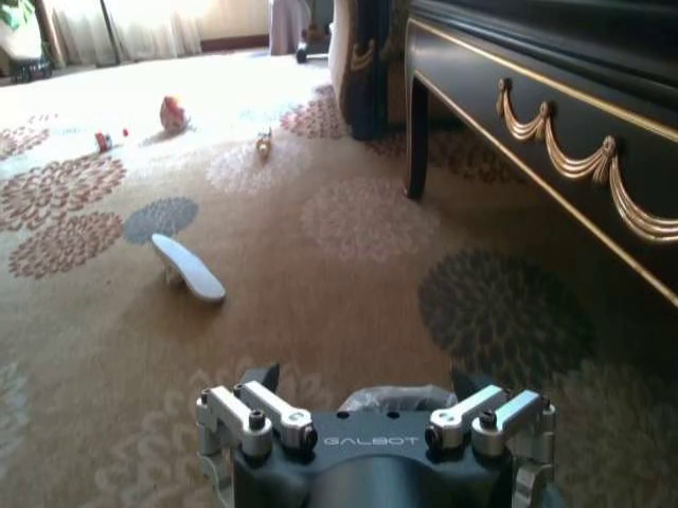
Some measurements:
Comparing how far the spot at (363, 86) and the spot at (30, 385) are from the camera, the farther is the spot at (363, 86).
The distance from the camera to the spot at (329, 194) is one hundred twenty centimetres.
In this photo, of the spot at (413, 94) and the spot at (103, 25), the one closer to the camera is the spot at (413, 94).
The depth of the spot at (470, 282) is eighty-three centimetres.
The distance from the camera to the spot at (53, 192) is one hundred thirty-five centimetres.
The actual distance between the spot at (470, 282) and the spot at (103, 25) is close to four hundred twelve centimetres.
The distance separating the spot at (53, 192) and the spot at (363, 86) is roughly one hundred twenty-nine centimetres.
